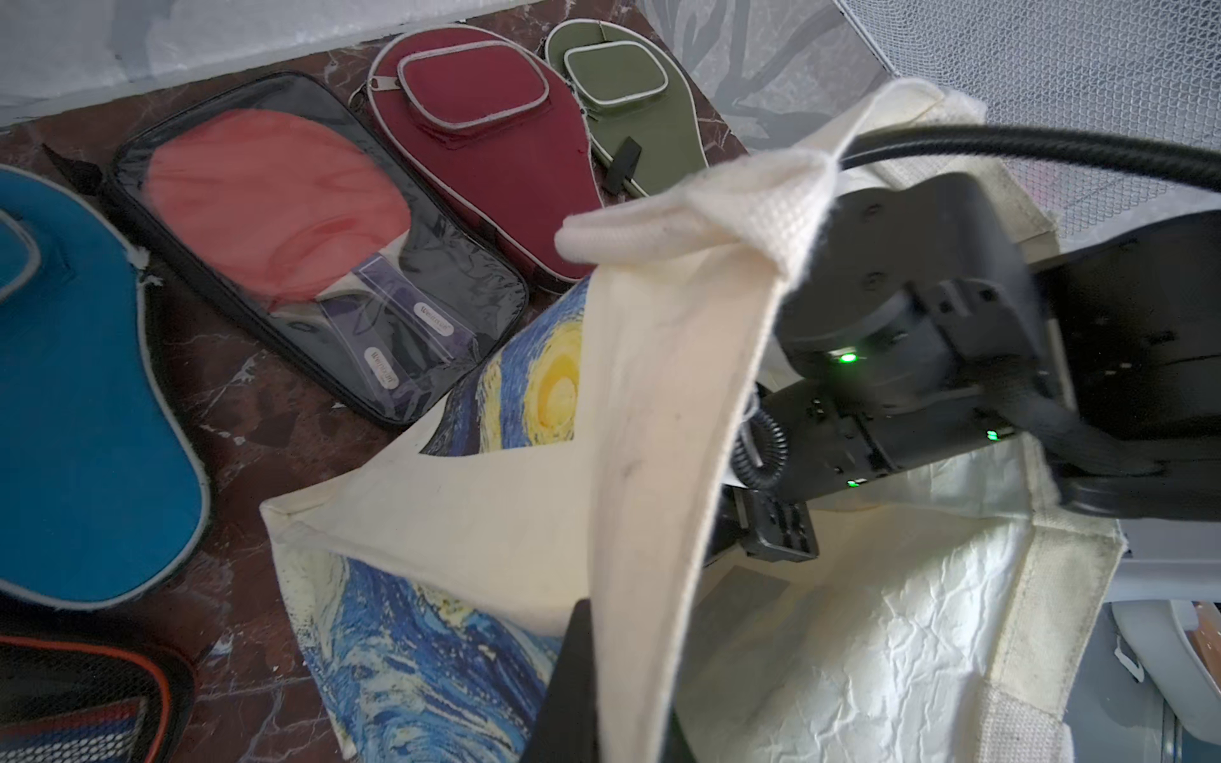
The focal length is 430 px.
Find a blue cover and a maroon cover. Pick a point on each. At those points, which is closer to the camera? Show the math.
Blue cover: at (103, 483), depth: about 23.9 cm
Maroon cover: at (472, 107), depth: about 39.5 cm
Compare the depths: 23.9 < 39.5
Closer: blue cover
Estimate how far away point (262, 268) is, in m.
0.30
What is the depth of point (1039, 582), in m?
0.20
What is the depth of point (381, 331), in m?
0.33
